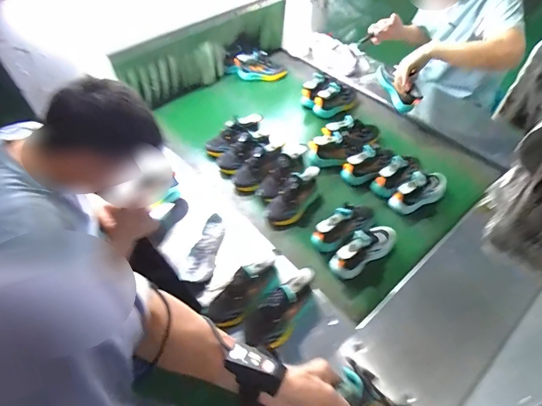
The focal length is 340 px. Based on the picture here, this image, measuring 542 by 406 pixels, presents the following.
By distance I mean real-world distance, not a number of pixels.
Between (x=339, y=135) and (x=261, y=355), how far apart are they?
0.863 metres

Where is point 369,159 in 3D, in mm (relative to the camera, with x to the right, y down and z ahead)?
(313, -138, 1090)

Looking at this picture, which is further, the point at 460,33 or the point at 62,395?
the point at 460,33

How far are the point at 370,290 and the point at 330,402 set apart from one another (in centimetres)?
47.9

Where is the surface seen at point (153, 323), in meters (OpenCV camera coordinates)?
(-0.136, 0.139, 0.396)

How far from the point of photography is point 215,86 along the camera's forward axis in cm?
149.1

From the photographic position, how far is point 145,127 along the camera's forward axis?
795 millimetres

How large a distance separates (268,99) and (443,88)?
2.423 ft

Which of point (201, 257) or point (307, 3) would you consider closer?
point (201, 257)

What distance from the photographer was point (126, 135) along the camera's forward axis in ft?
2.618

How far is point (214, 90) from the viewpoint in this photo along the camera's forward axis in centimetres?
149.9

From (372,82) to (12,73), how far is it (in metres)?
1.271

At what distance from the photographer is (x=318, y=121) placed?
1335mm

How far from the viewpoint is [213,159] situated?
3.817ft

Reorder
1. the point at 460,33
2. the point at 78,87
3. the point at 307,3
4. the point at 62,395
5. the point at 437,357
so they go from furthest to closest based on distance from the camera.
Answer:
the point at 307,3, the point at 460,33, the point at 437,357, the point at 78,87, the point at 62,395

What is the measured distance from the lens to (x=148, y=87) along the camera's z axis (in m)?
1.261

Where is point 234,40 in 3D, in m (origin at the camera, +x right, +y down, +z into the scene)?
(-0.150, -0.664, 1.399)

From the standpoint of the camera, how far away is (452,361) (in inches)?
30.19

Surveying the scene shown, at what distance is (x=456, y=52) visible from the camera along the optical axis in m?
1.134

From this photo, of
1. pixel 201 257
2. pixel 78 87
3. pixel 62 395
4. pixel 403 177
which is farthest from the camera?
pixel 403 177

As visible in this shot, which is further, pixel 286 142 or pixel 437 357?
pixel 286 142

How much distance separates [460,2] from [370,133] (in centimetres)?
52.1

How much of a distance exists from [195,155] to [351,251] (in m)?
0.628
